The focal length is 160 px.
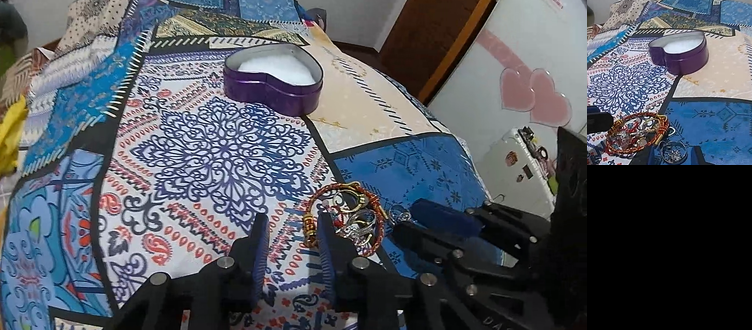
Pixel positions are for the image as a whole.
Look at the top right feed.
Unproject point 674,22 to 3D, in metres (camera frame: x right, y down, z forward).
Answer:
(0.012, -0.158, 0.392)

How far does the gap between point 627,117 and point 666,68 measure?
0.105 m

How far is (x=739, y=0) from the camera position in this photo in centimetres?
122.4

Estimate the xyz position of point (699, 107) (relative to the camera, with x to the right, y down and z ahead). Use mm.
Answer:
(32, 25, 164)

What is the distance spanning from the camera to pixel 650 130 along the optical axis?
152 mm

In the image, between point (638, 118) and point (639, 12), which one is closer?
point (638, 118)

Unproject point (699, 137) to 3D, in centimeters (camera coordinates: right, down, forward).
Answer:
(2.7, 4.8, 13.3)

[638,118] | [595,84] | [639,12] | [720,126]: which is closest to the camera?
[720,126]

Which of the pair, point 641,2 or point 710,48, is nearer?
point 710,48

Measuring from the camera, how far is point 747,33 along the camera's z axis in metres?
0.562

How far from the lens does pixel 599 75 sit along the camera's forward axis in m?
0.259

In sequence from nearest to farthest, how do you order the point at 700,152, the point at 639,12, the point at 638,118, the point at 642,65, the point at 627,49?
1. the point at 700,152
2. the point at 638,118
3. the point at 642,65
4. the point at 627,49
5. the point at 639,12

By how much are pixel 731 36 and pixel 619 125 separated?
293 mm

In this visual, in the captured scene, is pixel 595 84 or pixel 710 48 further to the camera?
pixel 710 48

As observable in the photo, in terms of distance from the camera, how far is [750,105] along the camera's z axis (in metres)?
0.147

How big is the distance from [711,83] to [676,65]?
58 mm

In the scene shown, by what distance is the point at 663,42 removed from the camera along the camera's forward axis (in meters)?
0.283

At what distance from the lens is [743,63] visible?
0.733 feet

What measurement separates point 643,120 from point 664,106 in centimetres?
2.8

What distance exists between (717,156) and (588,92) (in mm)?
186

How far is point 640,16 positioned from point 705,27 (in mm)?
364

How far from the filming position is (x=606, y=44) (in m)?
0.362

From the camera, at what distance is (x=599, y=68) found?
0.877 ft
